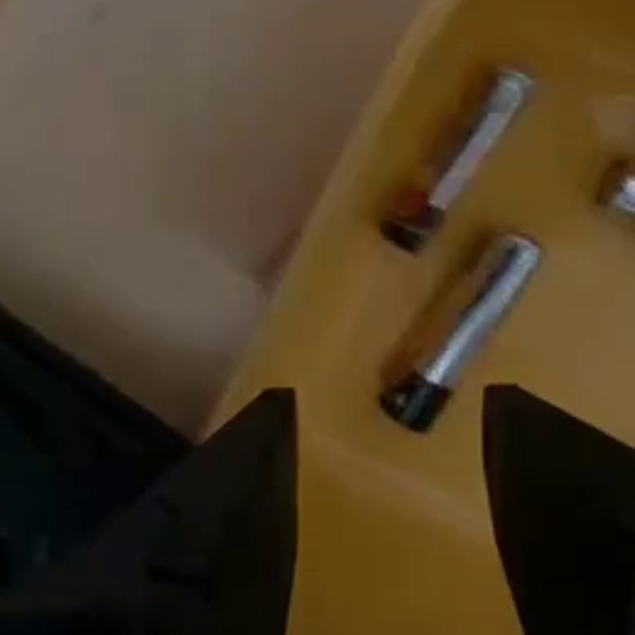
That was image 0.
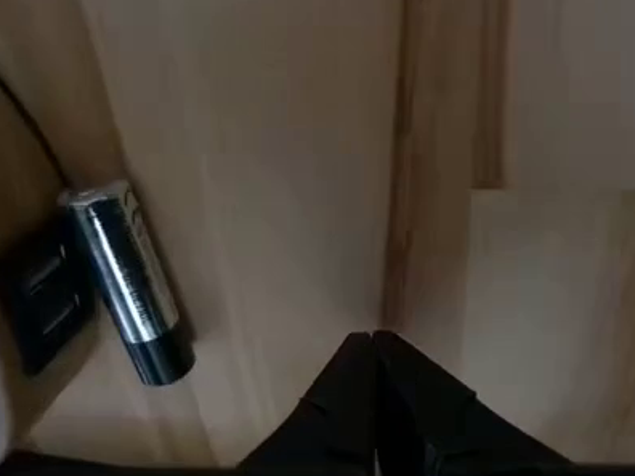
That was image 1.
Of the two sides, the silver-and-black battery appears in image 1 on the left.
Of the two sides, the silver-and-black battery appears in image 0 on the right.
